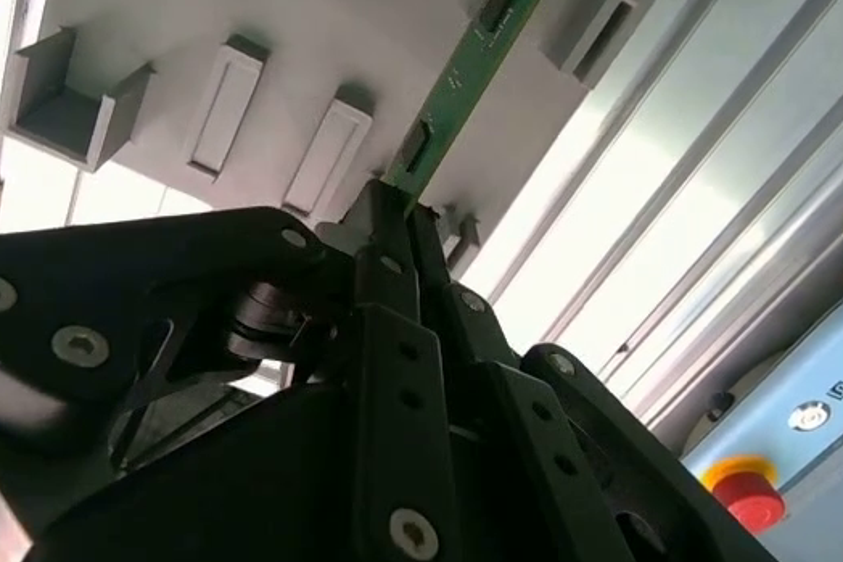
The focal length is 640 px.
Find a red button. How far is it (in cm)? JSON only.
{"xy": [744, 493], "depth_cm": 29.5}
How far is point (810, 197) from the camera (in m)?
0.28
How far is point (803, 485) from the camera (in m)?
0.32
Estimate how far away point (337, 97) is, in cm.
25.8
